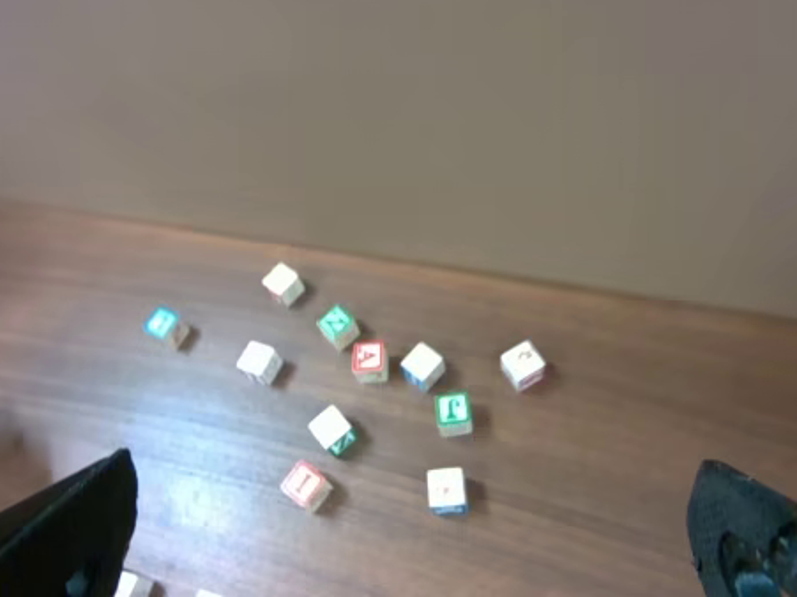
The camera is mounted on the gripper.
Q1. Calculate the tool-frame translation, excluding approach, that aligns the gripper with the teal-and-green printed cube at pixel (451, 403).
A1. 32 mm right, 247 mm down

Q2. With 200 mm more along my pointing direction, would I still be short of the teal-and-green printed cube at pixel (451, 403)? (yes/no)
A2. Yes

